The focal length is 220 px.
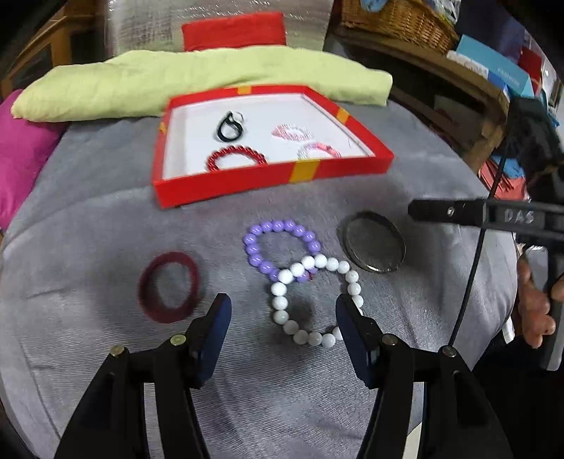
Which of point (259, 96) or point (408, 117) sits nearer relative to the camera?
point (259, 96)

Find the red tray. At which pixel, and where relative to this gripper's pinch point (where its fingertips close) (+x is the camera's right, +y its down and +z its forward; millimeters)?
[275,177], offset (-5, -94, 62)

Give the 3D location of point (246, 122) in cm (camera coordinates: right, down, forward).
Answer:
(-5.0, -17.0, 27.1)

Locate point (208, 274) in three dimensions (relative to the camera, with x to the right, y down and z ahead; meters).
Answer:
(-0.052, 0.023, 0.147)

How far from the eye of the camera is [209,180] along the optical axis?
6.61 inches

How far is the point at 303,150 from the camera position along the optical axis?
0.238 metres

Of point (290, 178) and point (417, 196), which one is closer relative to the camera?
point (290, 178)

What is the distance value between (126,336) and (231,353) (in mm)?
76

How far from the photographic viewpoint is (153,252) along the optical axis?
0.151 metres

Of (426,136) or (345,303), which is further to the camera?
(426,136)

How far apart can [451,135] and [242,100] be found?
0.736m

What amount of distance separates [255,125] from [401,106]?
0.489 meters

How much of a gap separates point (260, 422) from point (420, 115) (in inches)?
40.60

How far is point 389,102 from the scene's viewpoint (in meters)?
0.473

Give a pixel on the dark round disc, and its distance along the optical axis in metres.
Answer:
(374, 245), 0.176 metres

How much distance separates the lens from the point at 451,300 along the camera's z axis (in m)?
0.156

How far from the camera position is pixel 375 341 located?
0.073 meters

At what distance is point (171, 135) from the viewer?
0.787ft

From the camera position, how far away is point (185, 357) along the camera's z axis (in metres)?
0.068

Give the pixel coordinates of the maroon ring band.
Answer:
(169, 286)

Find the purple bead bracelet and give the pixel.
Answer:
[279, 247]

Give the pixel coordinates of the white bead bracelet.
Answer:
(314, 300)

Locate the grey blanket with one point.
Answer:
[88,230]
